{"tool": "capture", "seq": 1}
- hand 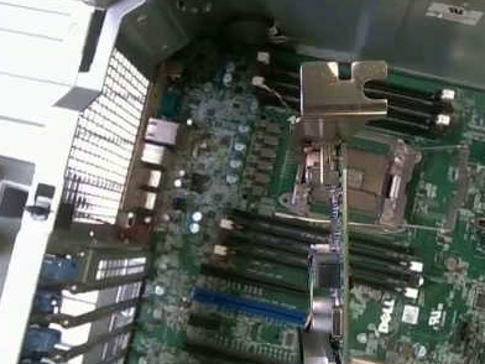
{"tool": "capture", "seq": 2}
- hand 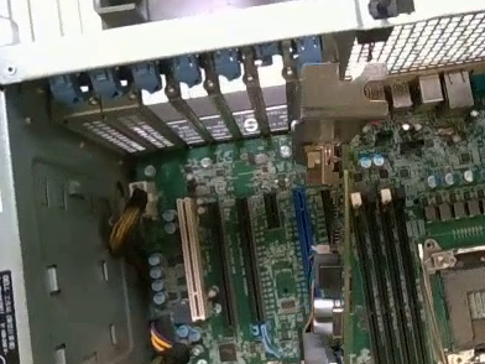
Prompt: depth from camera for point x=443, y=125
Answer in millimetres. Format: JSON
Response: {"answer_mm": 348}

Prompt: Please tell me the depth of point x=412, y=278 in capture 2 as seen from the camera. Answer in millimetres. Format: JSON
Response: {"answer_mm": 331}

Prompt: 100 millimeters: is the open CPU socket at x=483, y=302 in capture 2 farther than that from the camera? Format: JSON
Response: {"answer": true}

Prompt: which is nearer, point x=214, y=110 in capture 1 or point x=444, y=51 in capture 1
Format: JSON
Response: {"answer": "point x=444, y=51 in capture 1"}

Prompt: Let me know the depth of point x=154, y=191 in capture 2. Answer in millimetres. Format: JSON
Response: {"answer_mm": 359}

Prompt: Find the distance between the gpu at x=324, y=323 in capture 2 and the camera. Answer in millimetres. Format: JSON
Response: {"answer_mm": 146}

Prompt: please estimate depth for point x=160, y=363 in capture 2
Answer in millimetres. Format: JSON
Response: {"answer_mm": 274}

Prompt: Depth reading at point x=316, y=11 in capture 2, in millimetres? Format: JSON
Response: {"answer_mm": 211}

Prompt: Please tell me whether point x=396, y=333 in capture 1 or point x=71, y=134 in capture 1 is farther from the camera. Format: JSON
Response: {"answer": "point x=396, y=333 in capture 1"}

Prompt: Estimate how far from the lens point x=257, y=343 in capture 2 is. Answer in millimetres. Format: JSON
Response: {"answer_mm": 341}

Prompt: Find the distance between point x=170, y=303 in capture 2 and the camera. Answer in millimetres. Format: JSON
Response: {"answer_mm": 350}

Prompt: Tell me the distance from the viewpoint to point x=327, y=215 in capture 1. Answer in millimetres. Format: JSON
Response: {"answer_mm": 380}

